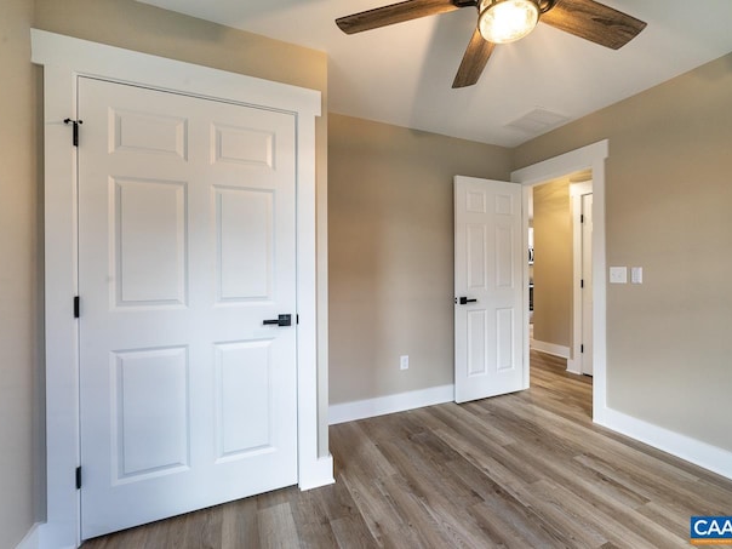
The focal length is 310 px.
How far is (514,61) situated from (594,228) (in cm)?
147

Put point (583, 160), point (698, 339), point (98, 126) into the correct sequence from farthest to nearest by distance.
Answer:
1. point (583, 160)
2. point (698, 339)
3. point (98, 126)

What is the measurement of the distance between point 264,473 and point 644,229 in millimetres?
2956

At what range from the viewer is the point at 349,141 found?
8.42 ft

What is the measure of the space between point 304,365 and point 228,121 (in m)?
1.36

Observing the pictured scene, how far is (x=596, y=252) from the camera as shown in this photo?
8.17 feet

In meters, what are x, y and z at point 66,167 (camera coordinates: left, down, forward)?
(1.30, -0.46, 1.36)

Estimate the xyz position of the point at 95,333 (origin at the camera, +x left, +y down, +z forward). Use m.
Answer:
(1.22, 0.27, 1.41)

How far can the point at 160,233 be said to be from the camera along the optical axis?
150 centimetres

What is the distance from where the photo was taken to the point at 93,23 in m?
1.41

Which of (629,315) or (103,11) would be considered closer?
(103,11)

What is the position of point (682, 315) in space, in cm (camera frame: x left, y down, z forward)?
(-209, 27, 202)

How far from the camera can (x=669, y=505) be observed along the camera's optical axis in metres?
1.58

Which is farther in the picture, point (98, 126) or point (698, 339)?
point (698, 339)

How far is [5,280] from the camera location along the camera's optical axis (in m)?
1.20

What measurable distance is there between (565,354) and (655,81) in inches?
128

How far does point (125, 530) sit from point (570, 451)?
8.50 feet

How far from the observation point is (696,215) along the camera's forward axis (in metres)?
1.96

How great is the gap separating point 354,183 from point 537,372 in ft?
10.2

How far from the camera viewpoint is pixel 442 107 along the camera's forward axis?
2448 mm

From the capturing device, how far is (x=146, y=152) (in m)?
1.47

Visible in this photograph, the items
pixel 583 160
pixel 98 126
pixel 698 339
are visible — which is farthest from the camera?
pixel 583 160
